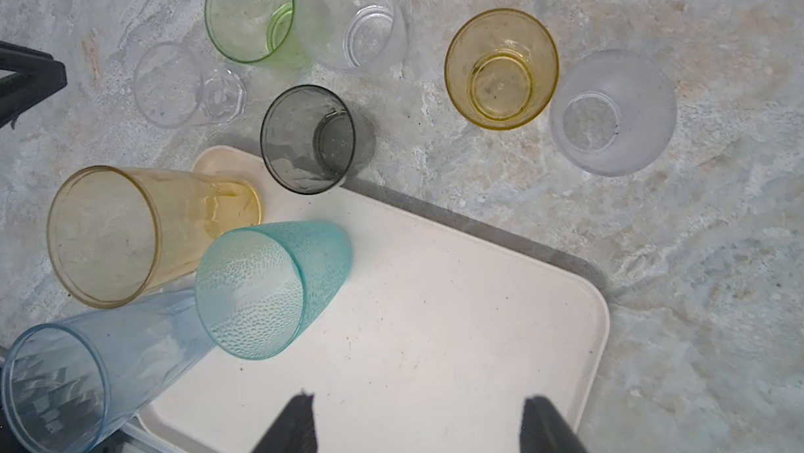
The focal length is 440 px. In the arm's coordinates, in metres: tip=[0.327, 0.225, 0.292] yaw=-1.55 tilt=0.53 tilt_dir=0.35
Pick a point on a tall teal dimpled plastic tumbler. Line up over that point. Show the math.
Tall teal dimpled plastic tumbler: at (275, 271)
Spot straight below the gripper: (489, 247)
Offset right in the image ≈ -0.130 m
Offset up in the image ≈ -0.004 m
Image right, in the arm's axes = (cos(yaw), sin(yaw)) = (cos(-1.55), sin(-1.55)) = (0.021, -1.000)
Image up, in the arm's axes = (-sin(yaw), cos(yaw)) = (1.000, 0.021)
Move = offset right * image right + offset up * image up = -0.130 * (0.021, -1.000) + (-0.004) * (1.000, 0.021) = (-0.007, 0.130) m
New position = tip + move = (0.327, 0.225) + (-0.007, 0.130) = (0.320, 0.355) m
Length of the move = sqrt((-0.007)^2 + 0.130^2) = 0.130 m
Already lined up (within 0.02 m)? 0.130 >= 0.02, so no
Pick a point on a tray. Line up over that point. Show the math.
Tray: at (454, 328)
Spot straight below the gripper: (489, 247)
Offset right in the image ≈ -0.029 m
Offset up in the image ≈ -0.066 m
Image right, in the arm's axes = (cos(yaw), sin(yaw)) = (cos(-1.55), sin(-1.55)) = (0.021, -1.000)
Image up, in the arm's axes = (-sin(yaw), cos(yaw)) = (1.000, 0.021)
Move = offset right * image right + offset up * image up = -0.029 * (0.021, -1.000) + (-0.066) * (1.000, 0.021) = (-0.067, 0.028) m
New position = tip + move = (0.327, 0.225) + (-0.067, 0.028) = (0.260, 0.253) m
Length of the move = sqrt((-0.067)^2 + 0.028^2) = 0.073 m
Already lined up (within 0.02 m)? 0.073 >= 0.02, so no
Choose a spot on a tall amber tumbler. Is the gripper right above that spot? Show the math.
Tall amber tumbler: at (134, 222)
Spot straight below the gripper: (489, 247)
Offset right in the image ≈ -0.214 m
Offset up in the image ≈ 0.024 m
Image right, in the arm's axes = (cos(yaw), sin(yaw)) = (cos(-1.55), sin(-1.55)) = (0.021, -1.000)
Image up, in the arm's axes = (-sin(yaw), cos(yaw)) = (1.000, 0.021)
Move = offset right * image right + offset up * image up = -0.214 * (0.021, -1.000) + 0.024 * (1.000, 0.021) = (0.020, 0.215) m
New position = tip + move = (0.327, 0.225) + (0.020, 0.215) = (0.347, 0.440) m
Length of the move = sqrt(0.020^2 + 0.215^2) = 0.216 m
Lined up (within 0.02 m)? 0.216 >= 0.02, so no
